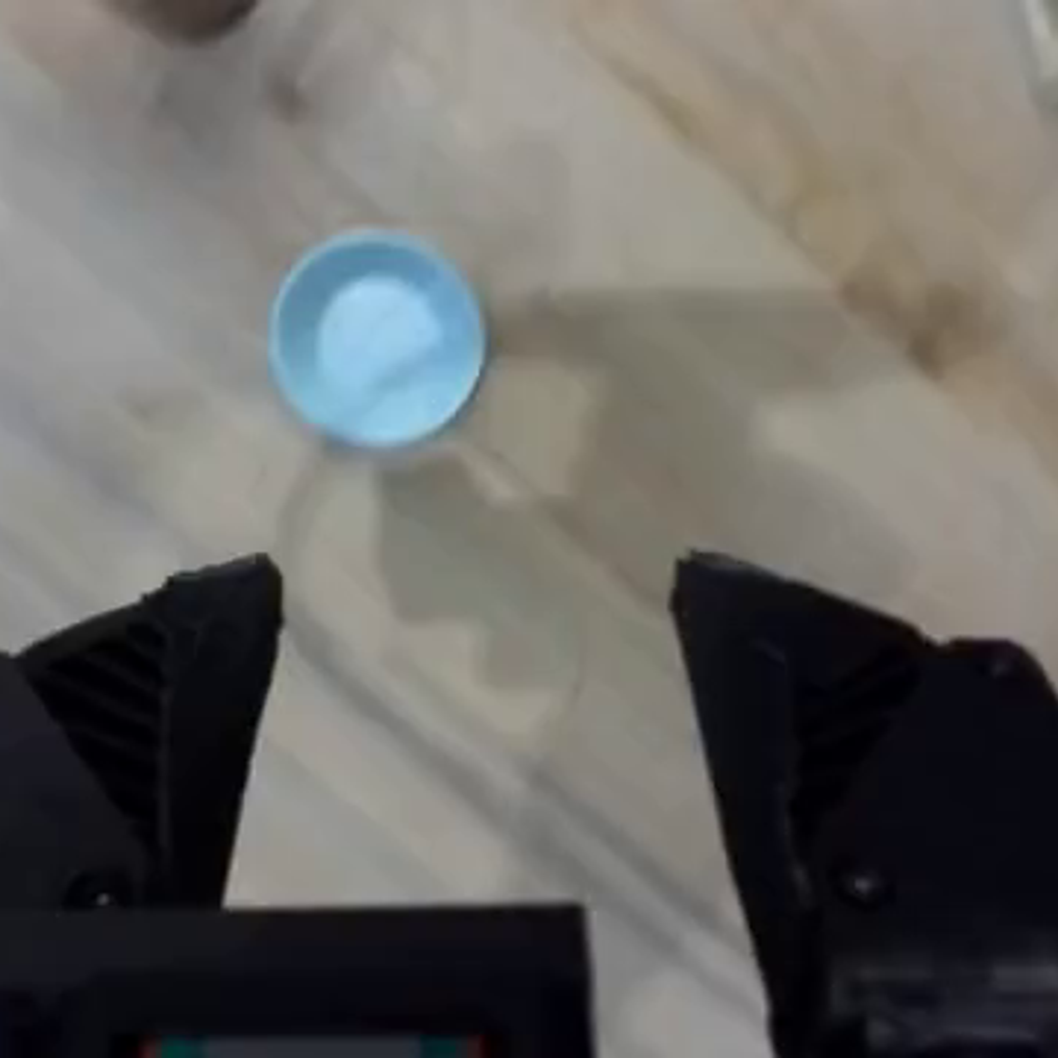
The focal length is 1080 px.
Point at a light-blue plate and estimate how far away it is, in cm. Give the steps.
Location: (380, 333)
Opposite edges: (300, 265), (452, 416)
Span in pixels = sqrt((452 - 300)**2 + (416 - 265)**2) = 214 px
Actual span ~ 7.7 cm
Distance from the camera = focal length * actual span / span in pixels = 1080 * 7.7 / 214 = 38.9 cm
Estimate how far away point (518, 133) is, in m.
0.385
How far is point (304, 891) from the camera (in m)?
0.452
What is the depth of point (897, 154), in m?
0.383
